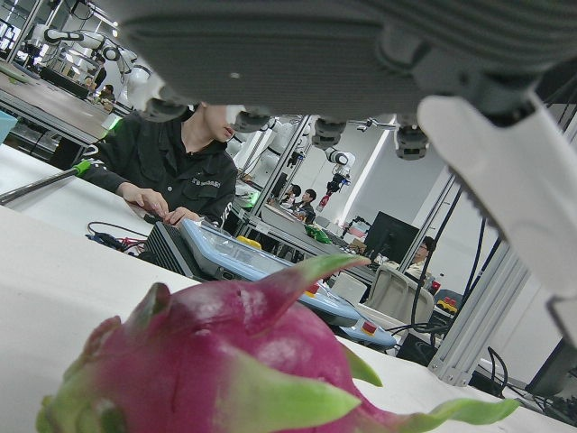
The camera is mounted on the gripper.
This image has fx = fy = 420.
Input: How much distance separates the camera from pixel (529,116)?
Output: Close to 9.9 cm.
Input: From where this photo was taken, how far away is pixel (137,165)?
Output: About 132.3 cm from the camera.
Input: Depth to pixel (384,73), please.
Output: 10.9 cm from the camera.
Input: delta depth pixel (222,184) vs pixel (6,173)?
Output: About 70.3 cm.
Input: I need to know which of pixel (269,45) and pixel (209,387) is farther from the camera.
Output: The farther one is pixel (209,387).
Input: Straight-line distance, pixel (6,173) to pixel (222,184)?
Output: Approximately 76.4 cm.
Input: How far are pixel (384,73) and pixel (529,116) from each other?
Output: About 3.7 cm.
